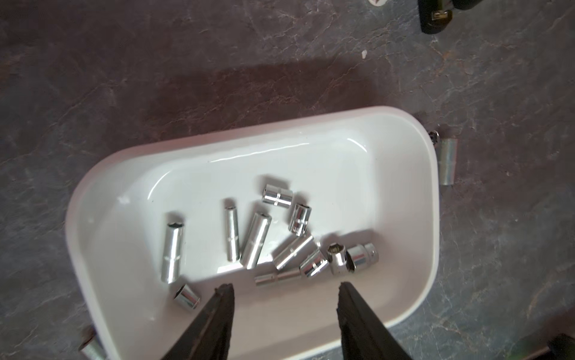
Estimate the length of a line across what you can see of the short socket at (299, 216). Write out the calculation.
Actual size ≈ 2.7 cm
Opposite edges: (295, 234), (303, 205)
Apparent size = √((303 − 295)² + (234 − 205)²) = 30 px
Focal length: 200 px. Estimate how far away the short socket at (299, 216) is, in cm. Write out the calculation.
Depth = focal length × actual size ÷ apparent size = 200 × 2.7 ÷ 30 = 18.0 cm
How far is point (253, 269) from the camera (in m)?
0.202
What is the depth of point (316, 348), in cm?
15.4
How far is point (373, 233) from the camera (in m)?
0.220
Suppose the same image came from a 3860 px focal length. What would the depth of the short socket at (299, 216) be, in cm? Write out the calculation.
Depth = focal length × actual size ÷ apparent size = 3860 × 2.7 ÷ 30 = 347.4 cm
